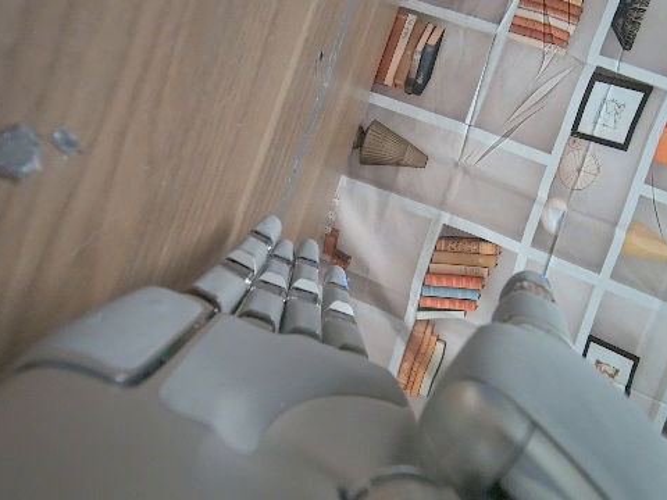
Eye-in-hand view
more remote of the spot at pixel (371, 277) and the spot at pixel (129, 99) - The spot at pixel (371, 277).
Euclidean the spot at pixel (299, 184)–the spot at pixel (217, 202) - 5.9 inches.
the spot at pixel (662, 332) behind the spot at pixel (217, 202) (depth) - 13.7 inches.
